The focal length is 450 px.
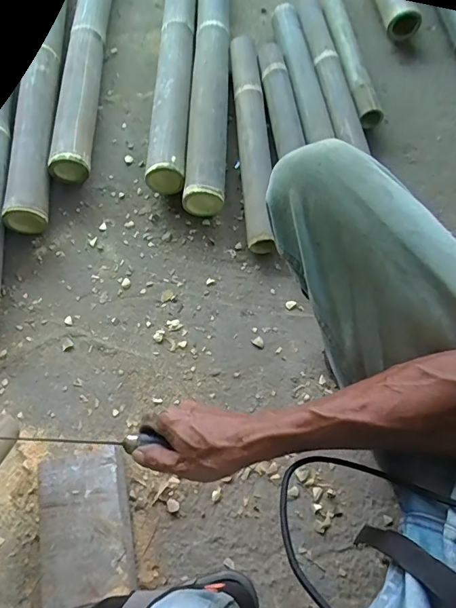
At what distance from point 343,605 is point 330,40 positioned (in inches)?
40.43

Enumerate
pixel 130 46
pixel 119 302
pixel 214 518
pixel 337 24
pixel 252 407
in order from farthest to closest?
pixel 130 46
pixel 337 24
pixel 119 302
pixel 252 407
pixel 214 518

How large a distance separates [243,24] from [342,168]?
87.8cm

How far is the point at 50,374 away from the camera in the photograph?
0.79m

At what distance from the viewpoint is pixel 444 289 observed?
1.337ft

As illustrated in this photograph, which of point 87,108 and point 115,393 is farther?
point 87,108

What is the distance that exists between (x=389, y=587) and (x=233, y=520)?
1.226 feet

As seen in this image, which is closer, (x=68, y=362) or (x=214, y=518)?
(x=214, y=518)

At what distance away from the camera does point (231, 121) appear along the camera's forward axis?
96.3 centimetres

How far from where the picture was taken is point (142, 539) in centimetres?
67.5

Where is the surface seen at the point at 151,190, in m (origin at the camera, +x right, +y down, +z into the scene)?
(-0.160, -0.239, 0.937)

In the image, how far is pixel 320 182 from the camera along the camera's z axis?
437 mm

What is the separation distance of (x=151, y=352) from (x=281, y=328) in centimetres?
23.9

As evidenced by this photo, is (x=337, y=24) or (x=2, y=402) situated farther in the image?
(x=337, y=24)

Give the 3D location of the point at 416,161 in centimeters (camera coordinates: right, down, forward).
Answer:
(41.1, -30.9, 97.0)

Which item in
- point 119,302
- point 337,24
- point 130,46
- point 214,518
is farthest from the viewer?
point 130,46

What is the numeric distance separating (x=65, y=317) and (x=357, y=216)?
1.999 ft

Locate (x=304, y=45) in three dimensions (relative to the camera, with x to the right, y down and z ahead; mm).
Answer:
(168, -569, 980)

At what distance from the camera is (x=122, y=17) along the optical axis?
117.4 cm

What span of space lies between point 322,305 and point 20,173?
0.74 meters

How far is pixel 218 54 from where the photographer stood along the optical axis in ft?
3.29

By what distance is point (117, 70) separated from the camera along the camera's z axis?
3.609ft

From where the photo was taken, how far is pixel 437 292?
410 mm
